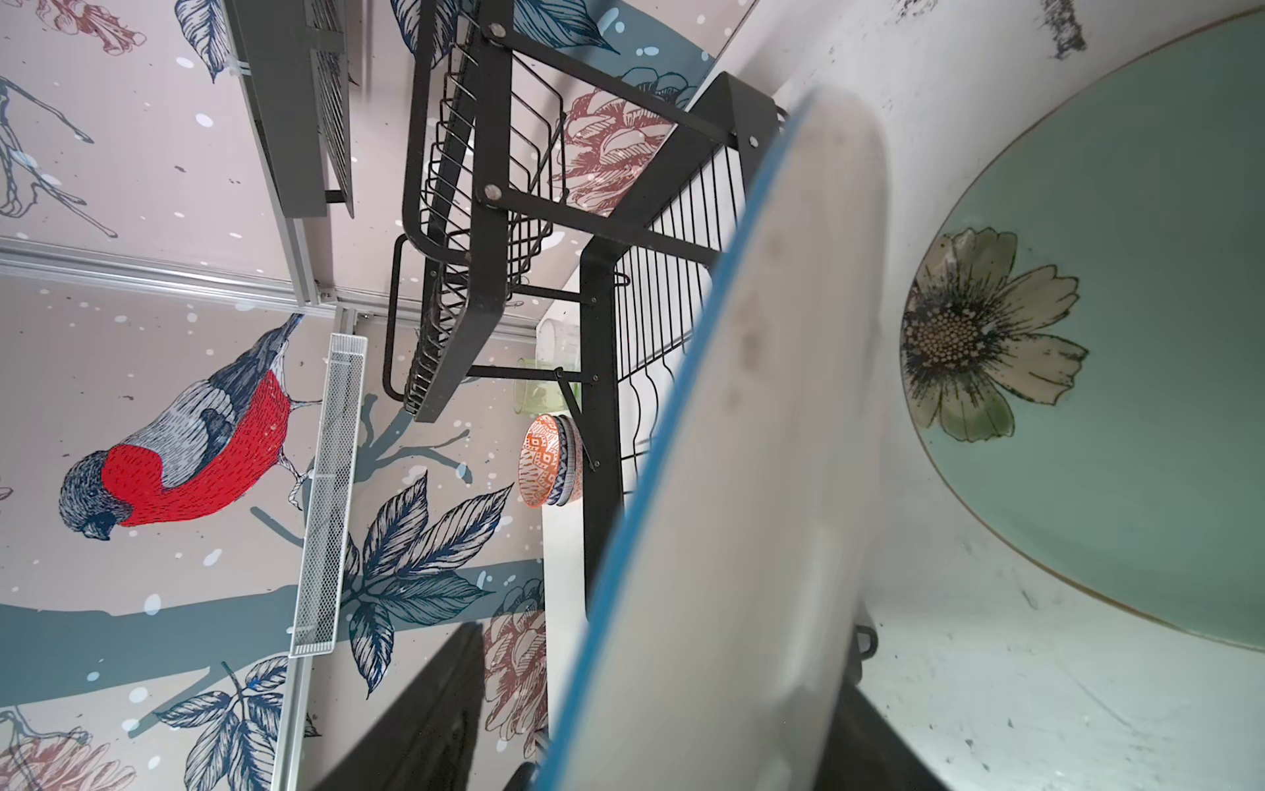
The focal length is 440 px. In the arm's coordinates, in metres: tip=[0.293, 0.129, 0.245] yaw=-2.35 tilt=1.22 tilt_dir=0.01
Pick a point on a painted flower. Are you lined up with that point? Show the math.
Painted flower: pixel (972, 344)
Going straight down, the gripper lands at: (1046, 575)
Offset right in the picture ≈ -0.014 m
Offset up in the picture ≈ 0.100 m
Picture right, in the arm's axes = (cos(yaw), sin(yaw)) = (cos(-2.35), sin(-2.35)) = (-0.703, -0.711)
Picture up, in the arm's axes = (-sin(yaw), cos(yaw)) = (0.711, -0.703)
Move = offset right × picture right + offset up × picture up = -0.014 × (-0.703, -0.711) + 0.100 × (0.711, -0.703) = (0.081, -0.060) m
New position = tip + move = (0.293, 0.129) + (0.081, -0.060) = (0.374, 0.069) m
Distance to move = √(0.081² + (-0.060)²) = 0.101 m
Lined up (within 0.02 m)? 0.101 ≥ 0.02, so no
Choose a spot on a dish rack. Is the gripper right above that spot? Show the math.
Dish rack: pixel (485, 207)
Going straight down, the gripper lands at: (1046, 575)
Offset right in the picture ≈ -0.104 m
Offset up in the picture ≈ 0.158 m
Picture right, in the arm's axes = (cos(yaw), sin(yaw)) = (cos(-2.35), sin(-2.35)) = (-0.703, -0.711)
Picture up, in the arm's axes = (-sin(yaw), cos(yaw)) = (0.711, -0.703)
Move = offset right × picture right + offset up × picture up = -0.104 × (-0.703, -0.711) + 0.158 × (0.711, -0.703) = (0.185, -0.037) m
New position = tip + move = (0.293, 0.129) + (0.185, -0.037) = (0.478, 0.092) m
Distance to move = √(0.185² + (-0.037)²) = 0.189 m
Lined up (within 0.02 m)? 0.189 ≥ 0.02, so no
